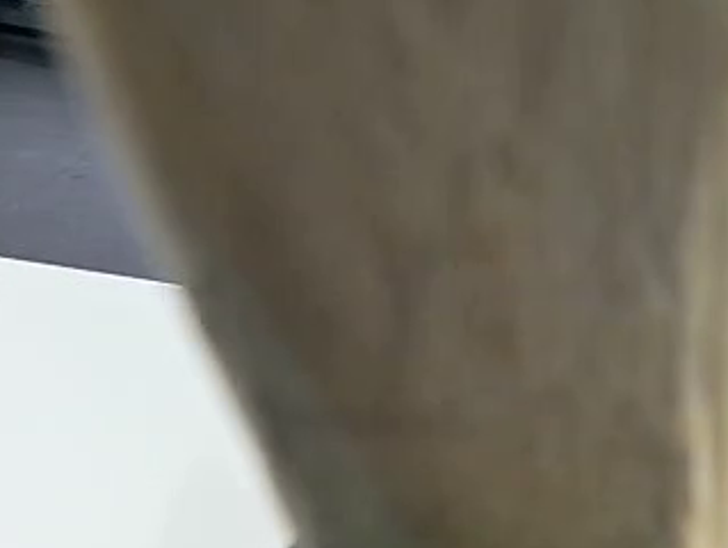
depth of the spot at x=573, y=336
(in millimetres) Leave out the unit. 45
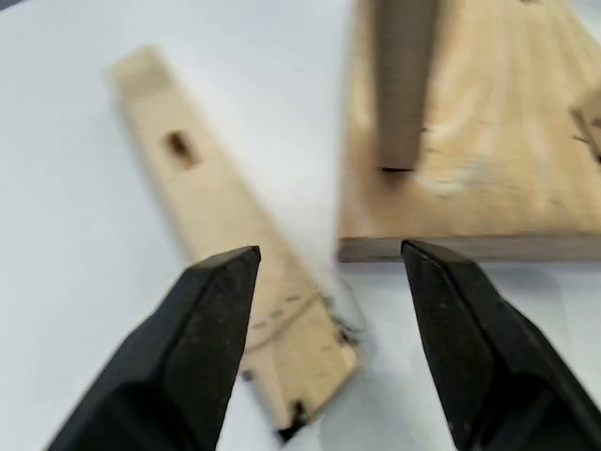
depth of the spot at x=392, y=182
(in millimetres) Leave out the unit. 132
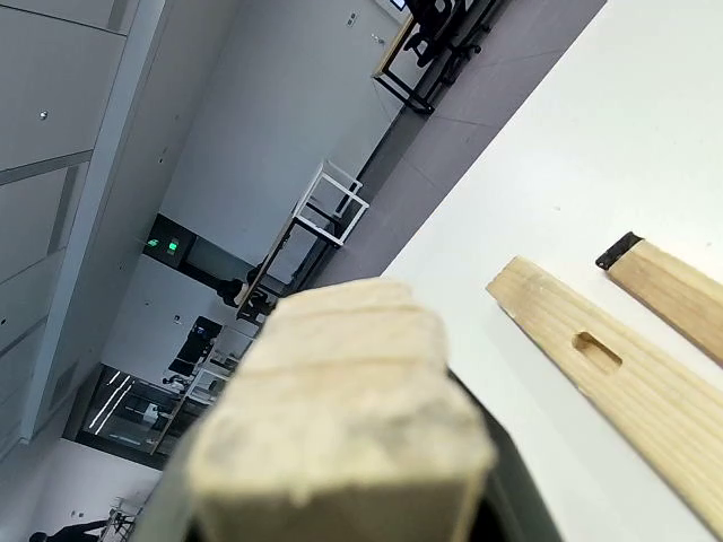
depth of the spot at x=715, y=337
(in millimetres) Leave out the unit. 134
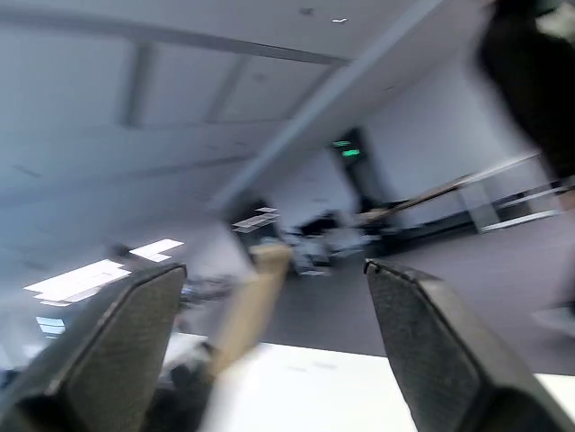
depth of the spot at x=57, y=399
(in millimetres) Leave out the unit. 48
